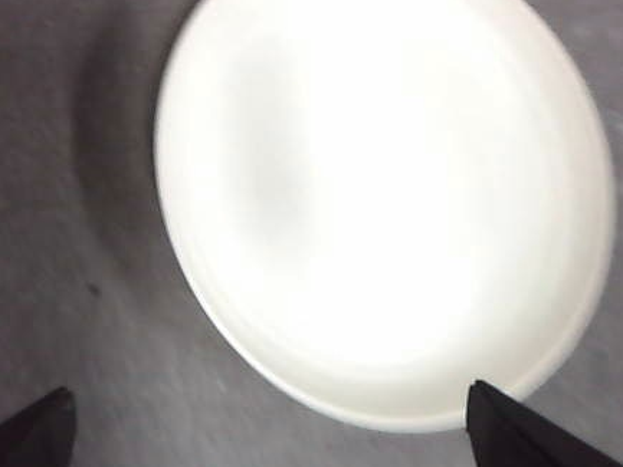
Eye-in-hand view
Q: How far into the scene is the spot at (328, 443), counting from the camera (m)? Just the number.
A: 0.268
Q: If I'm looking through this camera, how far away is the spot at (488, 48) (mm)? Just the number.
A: 314
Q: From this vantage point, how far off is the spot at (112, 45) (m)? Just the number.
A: 0.264
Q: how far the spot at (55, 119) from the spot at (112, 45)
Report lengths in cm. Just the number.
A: 4.0
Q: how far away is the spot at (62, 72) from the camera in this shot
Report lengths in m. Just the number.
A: 0.254
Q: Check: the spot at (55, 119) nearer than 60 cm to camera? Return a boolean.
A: true
